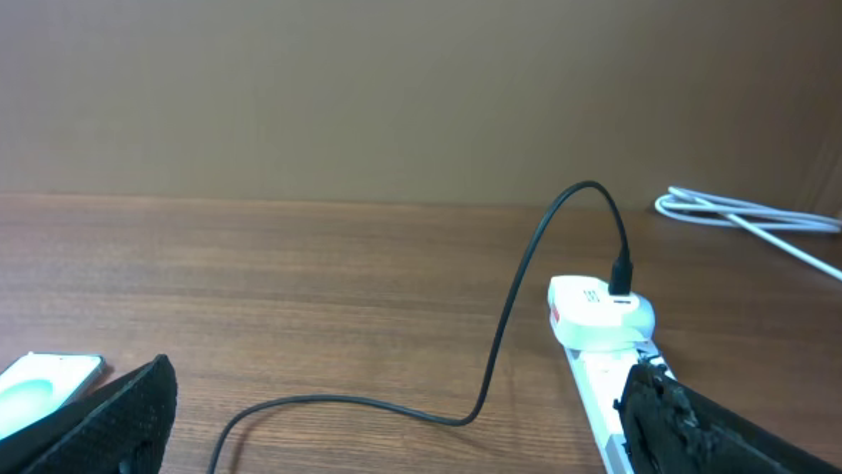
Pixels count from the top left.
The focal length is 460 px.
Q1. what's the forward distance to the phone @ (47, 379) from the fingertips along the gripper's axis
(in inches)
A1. 7.1 in

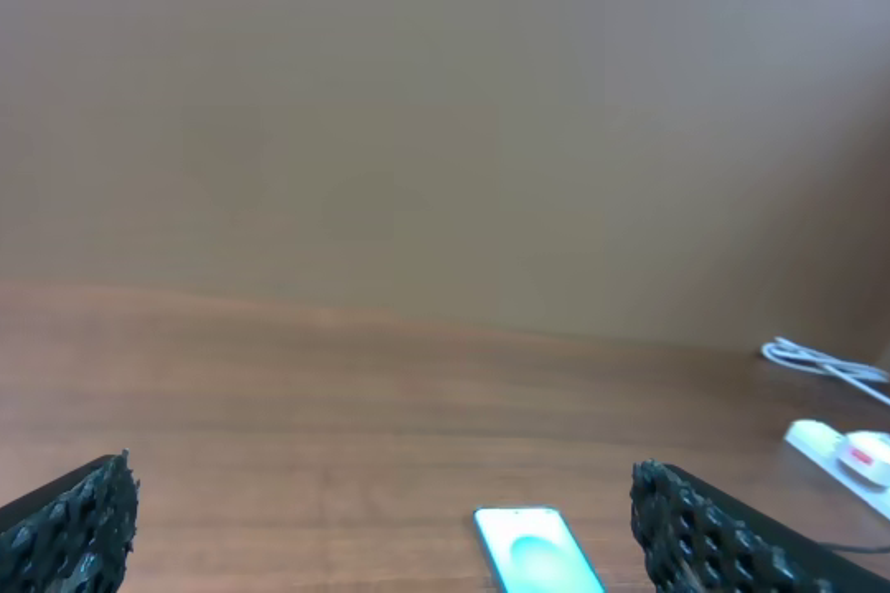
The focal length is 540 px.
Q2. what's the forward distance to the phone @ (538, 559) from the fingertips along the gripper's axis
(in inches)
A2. 6.7 in

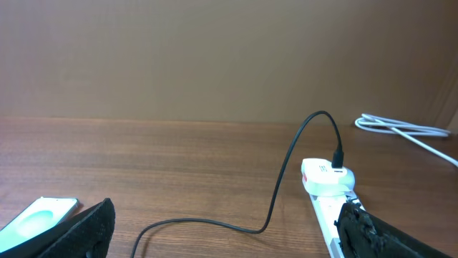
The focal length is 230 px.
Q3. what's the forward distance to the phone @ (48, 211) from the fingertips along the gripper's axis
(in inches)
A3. 7.0 in

